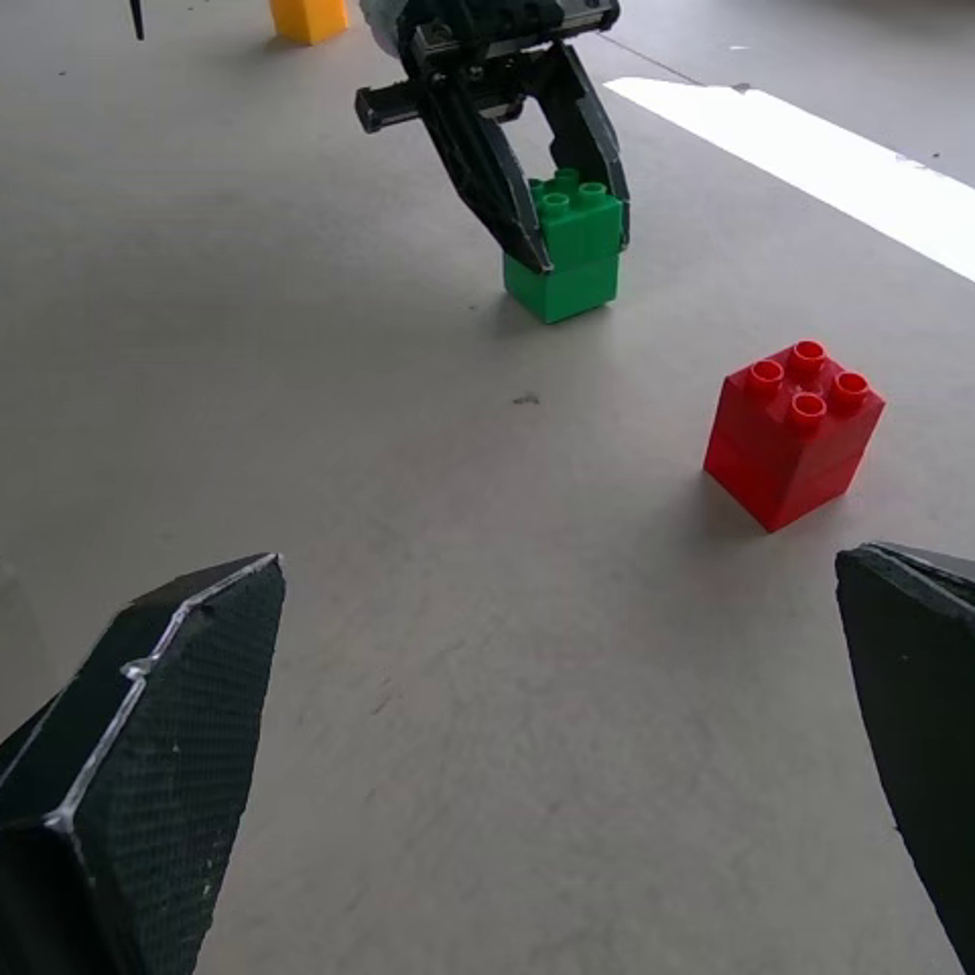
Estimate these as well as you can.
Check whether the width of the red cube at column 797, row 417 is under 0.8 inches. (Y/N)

N

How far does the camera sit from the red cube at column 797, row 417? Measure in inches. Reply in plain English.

It's roughly 8.0 inches from the lens.

